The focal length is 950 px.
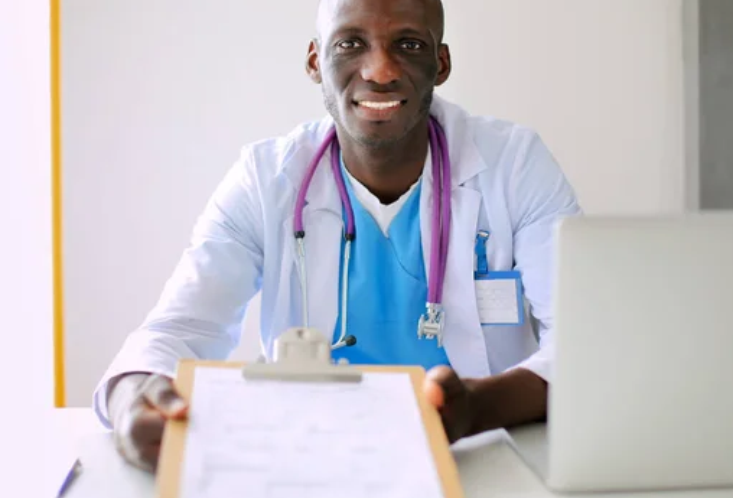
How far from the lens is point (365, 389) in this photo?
0.90 metres

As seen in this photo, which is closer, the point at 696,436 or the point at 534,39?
the point at 696,436

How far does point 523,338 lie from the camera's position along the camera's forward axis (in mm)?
1658

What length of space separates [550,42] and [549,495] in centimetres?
237

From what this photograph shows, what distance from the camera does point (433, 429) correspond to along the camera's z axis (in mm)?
836

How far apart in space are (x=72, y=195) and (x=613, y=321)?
98.4 inches

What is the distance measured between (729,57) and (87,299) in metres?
2.14

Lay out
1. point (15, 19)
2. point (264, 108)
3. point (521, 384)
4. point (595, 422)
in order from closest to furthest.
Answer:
point (595, 422) → point (521, 384) → point (15, 19) → point (264, 108)

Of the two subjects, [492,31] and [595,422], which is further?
[492,31]

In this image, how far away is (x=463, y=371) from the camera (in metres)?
1.57

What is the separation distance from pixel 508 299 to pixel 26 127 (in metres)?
0.86

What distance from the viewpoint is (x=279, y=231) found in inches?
63.1

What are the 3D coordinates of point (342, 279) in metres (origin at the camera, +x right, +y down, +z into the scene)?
(-0.04, 0.05, 1.61)

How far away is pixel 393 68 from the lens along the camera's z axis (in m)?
1.59

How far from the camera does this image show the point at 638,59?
3.06 meters

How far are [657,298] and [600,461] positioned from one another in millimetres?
162

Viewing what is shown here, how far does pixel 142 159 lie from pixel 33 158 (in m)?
1.22

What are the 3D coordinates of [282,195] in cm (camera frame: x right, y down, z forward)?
(-14, -9, 161)

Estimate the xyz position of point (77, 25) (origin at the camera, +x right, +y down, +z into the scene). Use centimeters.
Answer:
(-90, -70, 296)

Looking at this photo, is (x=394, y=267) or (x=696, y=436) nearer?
(x=696, y=436)

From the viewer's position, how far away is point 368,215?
166 centimetres

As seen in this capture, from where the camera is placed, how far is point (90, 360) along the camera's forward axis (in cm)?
309

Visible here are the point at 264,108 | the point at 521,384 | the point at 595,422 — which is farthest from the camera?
the point at 264,108
